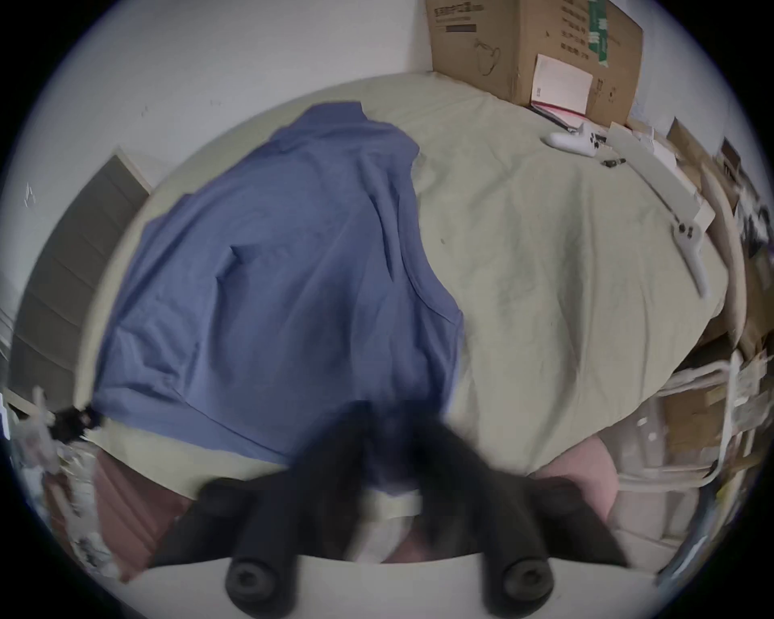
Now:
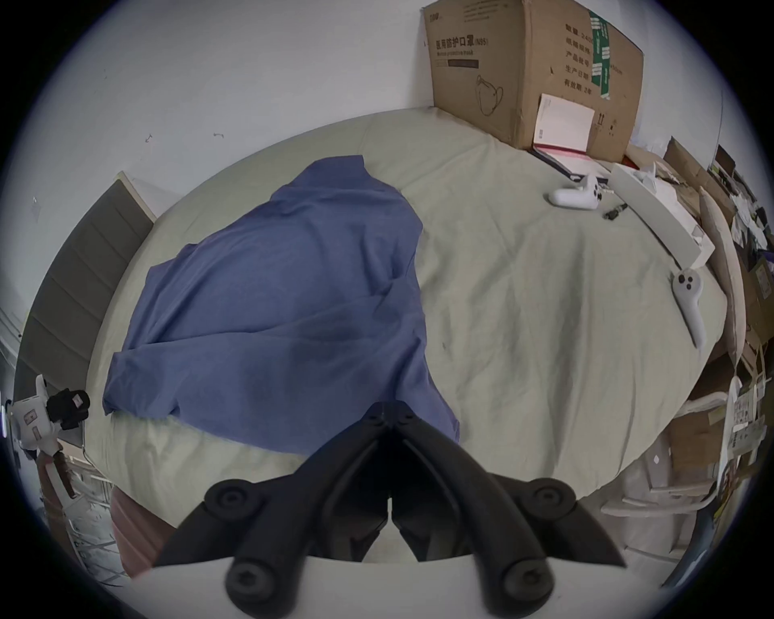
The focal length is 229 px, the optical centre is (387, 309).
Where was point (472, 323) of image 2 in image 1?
[471, 223]
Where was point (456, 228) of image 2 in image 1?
[453, 153]
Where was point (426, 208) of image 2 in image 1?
[423, 139]
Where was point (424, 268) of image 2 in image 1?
[421, 180]
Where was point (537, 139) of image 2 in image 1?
[535, 97]
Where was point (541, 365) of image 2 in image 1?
[547, 265]
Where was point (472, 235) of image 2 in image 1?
[468, 158]
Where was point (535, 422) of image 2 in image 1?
[548, 321]
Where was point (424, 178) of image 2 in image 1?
[422, 118]
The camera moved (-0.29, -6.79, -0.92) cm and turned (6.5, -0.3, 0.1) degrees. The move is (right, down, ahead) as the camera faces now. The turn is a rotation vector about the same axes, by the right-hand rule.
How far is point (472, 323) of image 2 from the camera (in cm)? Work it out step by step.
Same point in image 1: (471, 223)
Lens distortion: too large to triangulate
Depth by eye ~ 20.2 cm
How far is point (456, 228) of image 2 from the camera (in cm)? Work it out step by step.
Same point in image 1: (453, 153)
Lens distortion: too large to triangulate
Depth by eye ~ 26.8 cm
